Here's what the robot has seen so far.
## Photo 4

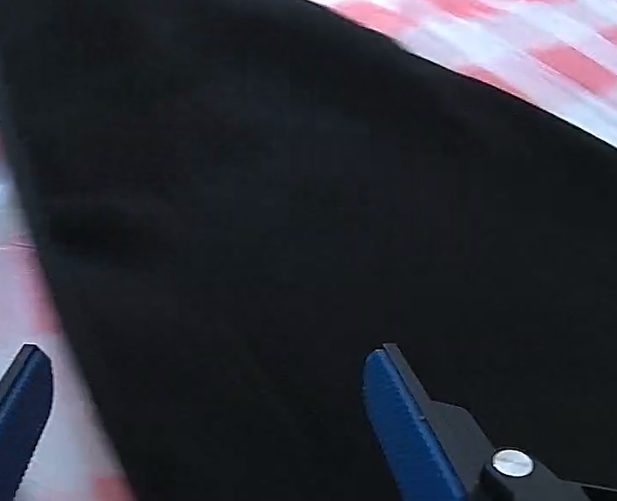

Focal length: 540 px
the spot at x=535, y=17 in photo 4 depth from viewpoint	37.4 centimeters
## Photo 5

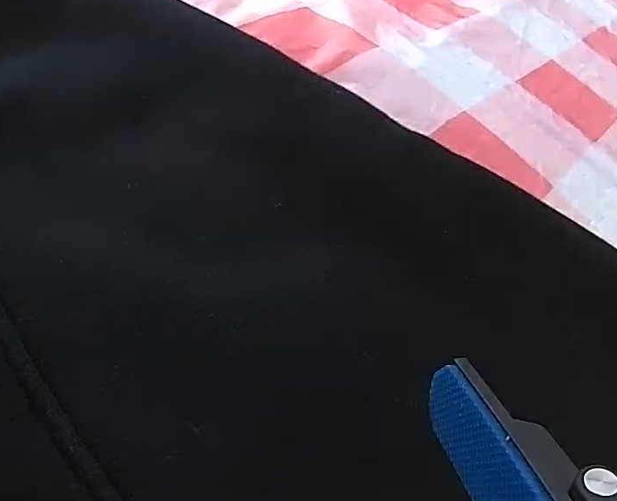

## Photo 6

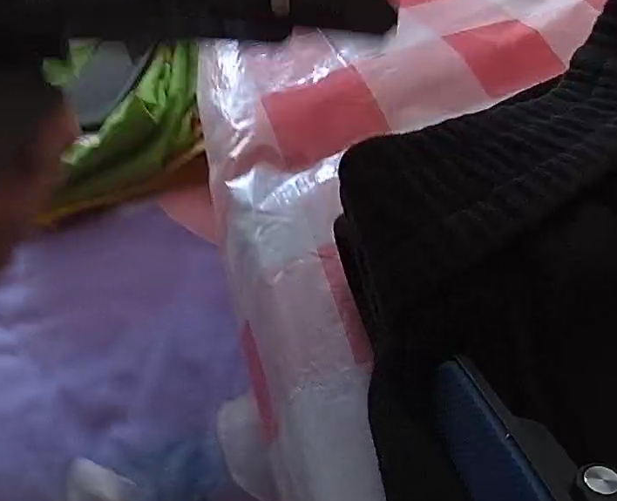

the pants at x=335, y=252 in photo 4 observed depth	19.7 centimeters
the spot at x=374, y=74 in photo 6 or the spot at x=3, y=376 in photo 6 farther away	The spot at x=3, y=376 in photo 6
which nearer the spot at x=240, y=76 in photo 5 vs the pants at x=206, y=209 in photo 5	The pants at x=206, y=209 in photo 5
